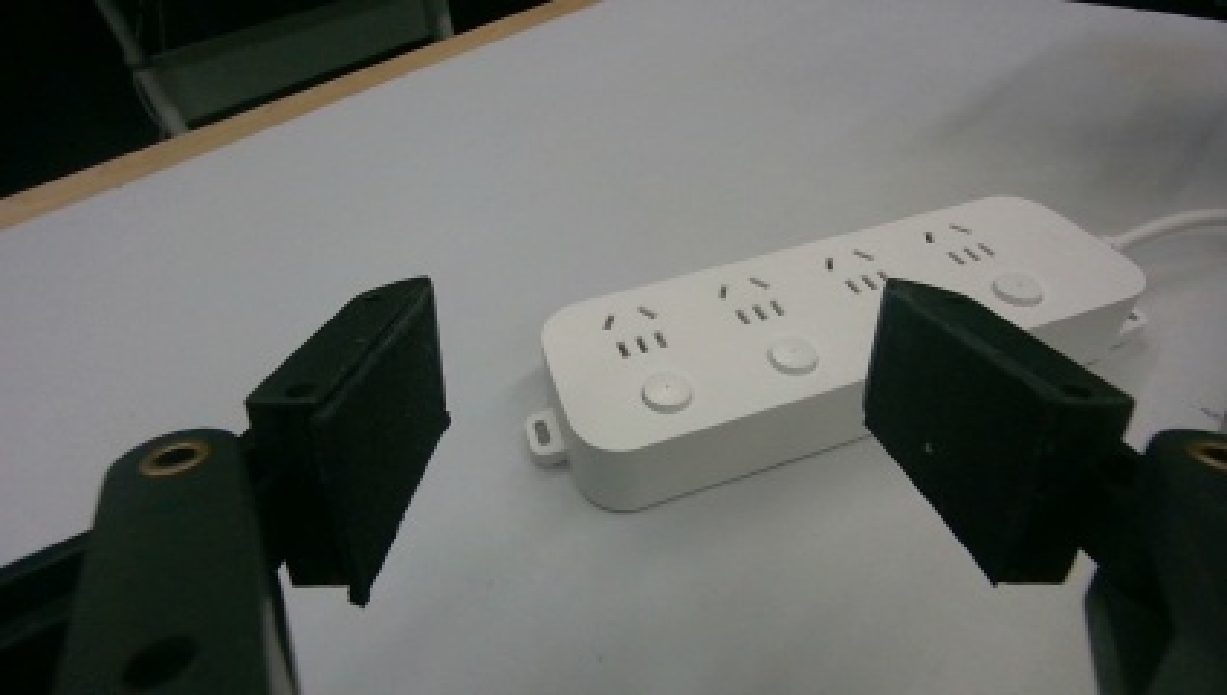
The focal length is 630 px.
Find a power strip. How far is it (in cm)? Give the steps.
Position in the image: (710, 363)
Endpoints: (527, 426), (1139, 270)
Apparent size = sqrt((1139 - 527)**2 + (426 - 270)**2) = 632 px
Real size ~ 21.5 cm
Depth = focal length * real size / apparent size = 630 * 21.5 / 632 = 21.4 cm
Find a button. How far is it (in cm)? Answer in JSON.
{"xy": [667, 389], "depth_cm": 19.0}
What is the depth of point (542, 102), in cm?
42.7
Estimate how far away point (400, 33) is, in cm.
131.5
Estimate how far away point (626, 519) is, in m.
0.195
